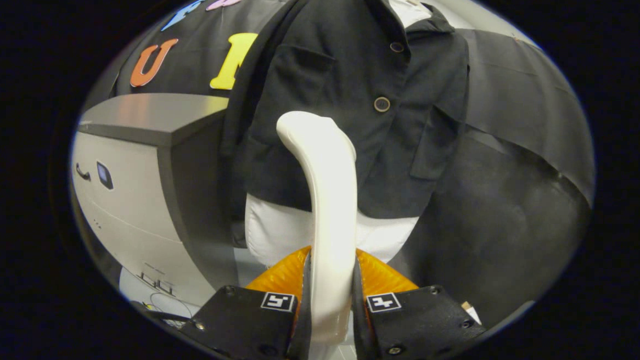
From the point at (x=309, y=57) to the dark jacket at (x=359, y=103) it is 9.9 centimeters.
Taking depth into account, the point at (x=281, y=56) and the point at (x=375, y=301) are 27.8 centimeters apart.
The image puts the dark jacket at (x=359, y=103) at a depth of 20.9 centimeters.
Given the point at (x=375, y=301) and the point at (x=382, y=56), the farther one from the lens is the point at (x=382, y=56).
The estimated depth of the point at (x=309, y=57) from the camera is 16.8 centimeters.
